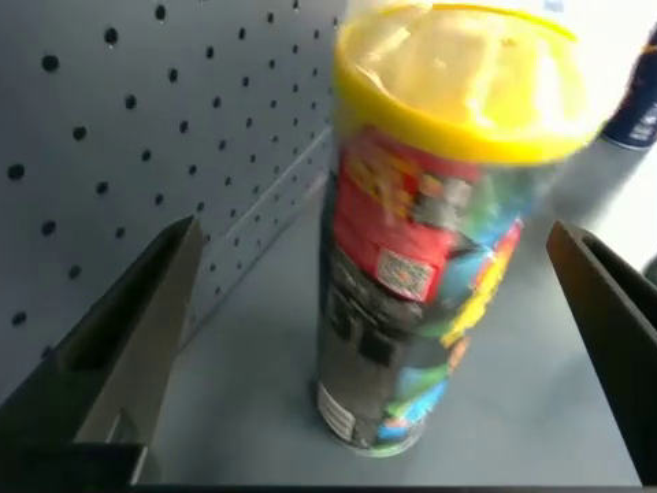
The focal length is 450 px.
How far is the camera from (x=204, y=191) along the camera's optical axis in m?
0.245

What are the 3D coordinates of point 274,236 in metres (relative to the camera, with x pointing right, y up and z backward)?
(-0.042, 0.007, -0.345)

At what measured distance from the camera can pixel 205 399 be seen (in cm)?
26.3

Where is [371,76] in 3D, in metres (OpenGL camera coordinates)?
(0.010, 0.038, -0.101)

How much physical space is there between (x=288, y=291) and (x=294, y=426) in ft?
0.314

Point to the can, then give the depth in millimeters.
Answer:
(440, 234), 116 millimeters

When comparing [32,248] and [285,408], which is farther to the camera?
[285,408]

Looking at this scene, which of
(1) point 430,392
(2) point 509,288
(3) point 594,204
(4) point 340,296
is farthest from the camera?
(3) point 594,204

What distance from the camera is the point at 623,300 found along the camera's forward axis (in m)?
0.091

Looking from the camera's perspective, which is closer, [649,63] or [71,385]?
[71,385]

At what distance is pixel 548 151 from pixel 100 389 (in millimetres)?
99

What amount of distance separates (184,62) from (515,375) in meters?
0.252

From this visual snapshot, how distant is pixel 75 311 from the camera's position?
0.197 metres

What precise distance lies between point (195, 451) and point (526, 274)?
25.3 cm

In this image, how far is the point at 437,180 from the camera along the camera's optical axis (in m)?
0.105

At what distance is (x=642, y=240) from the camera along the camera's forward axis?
359 millimetres

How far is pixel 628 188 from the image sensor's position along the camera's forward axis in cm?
40.8

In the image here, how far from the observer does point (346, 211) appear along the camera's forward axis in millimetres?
131
